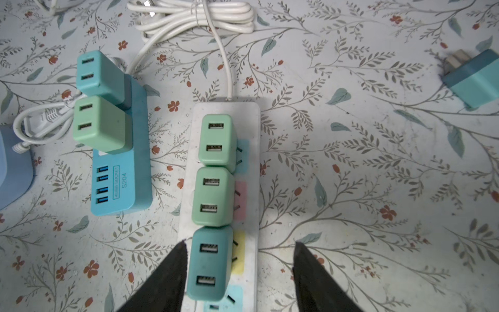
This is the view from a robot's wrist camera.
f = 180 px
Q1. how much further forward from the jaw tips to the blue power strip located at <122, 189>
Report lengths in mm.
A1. 88 millimetres

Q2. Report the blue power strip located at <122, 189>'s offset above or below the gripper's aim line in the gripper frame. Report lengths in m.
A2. 0.028 metres down

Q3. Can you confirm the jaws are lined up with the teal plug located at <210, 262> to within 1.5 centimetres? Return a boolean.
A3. false

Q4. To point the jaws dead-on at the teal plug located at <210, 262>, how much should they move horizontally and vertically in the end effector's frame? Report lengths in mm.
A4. 19 millimetres left, 27 millimetres down

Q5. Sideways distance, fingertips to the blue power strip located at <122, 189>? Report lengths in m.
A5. 0.122 metres left

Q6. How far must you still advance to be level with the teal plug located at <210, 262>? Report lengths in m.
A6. 0.012 metres

